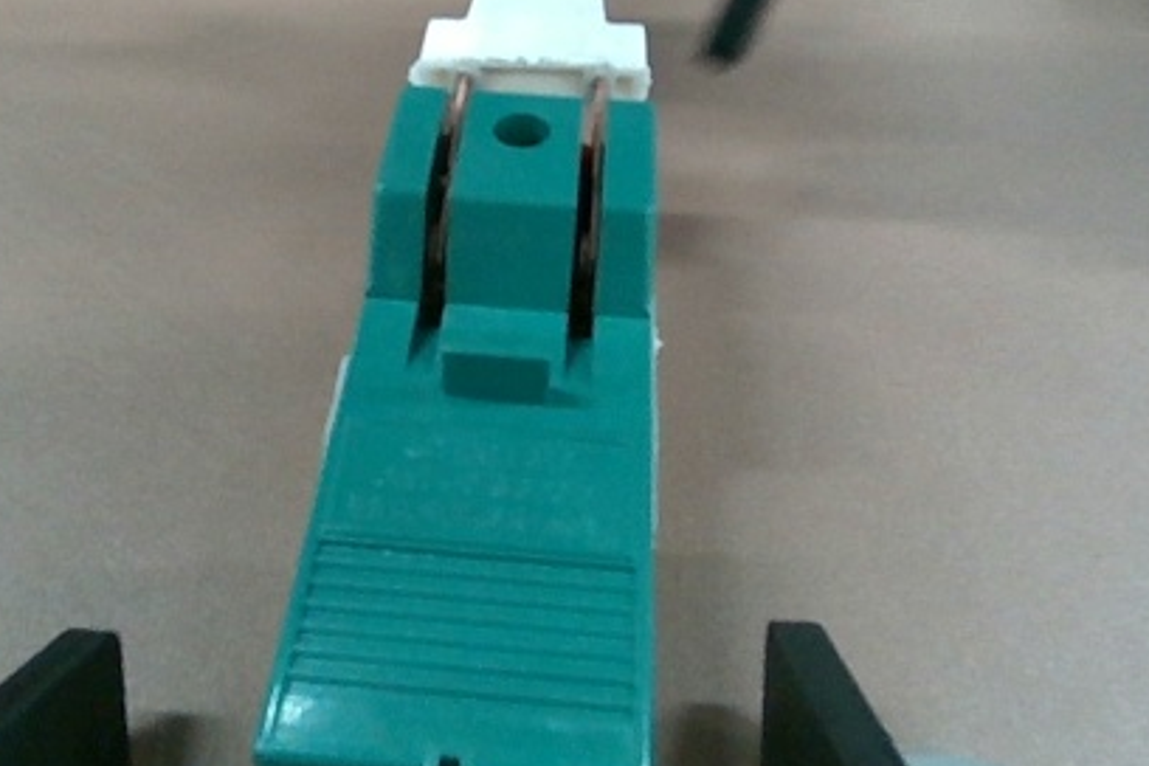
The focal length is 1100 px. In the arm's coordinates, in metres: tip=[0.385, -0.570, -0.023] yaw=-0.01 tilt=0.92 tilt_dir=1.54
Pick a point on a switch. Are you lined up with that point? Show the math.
Switch: pixel (482, 488)
Spot straight below the gripper: (438, 683)
Error right in the picture ≈ 0.007 m
Error up in the picture ≈ 0.003 m
Picture right, in the arm's axes = (cos(yaw), sin(yaw)) = (cos(-0.01), sin(-0.01)) = (1.000, -0.010)
Picture up, in the arm's axes = (-sin(yaw), cos(yaw)) = (0.010, 1.000)
Move = error right × picture right + error up × picture up = 0.007 × (1.000, -0.010) + 0.003 × (0.010, 1.000) = (0.007, 0.003) m
Goal = tip + move = (0.385, -0.570) + (0.007, 0.003) = (0.392, -0.567) m
Distance to move = √(0.007² + 0.003²) = 0.008 m
Lined up (within 0.02 m)? 0.008 < 0.02, so yes
